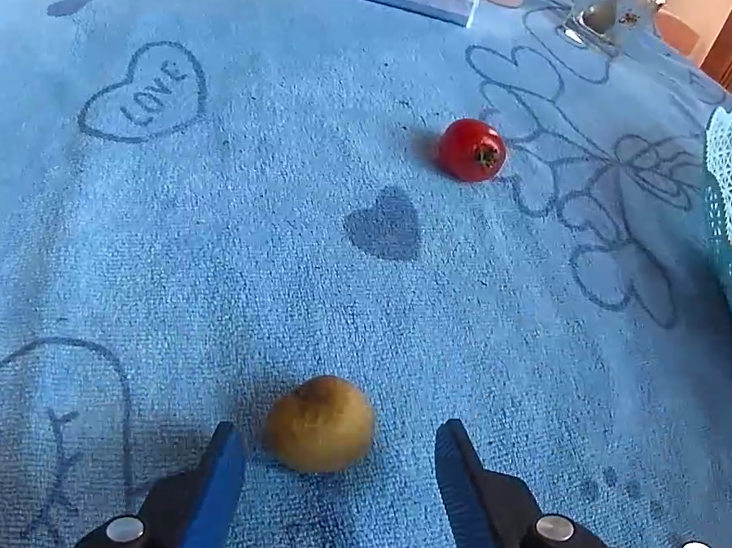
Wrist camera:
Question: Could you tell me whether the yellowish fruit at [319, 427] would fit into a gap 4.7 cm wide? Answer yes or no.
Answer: Yes.

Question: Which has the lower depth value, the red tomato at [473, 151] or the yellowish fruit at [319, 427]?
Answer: yellowish fruit

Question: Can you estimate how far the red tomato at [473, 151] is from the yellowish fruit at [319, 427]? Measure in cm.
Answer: 13.3

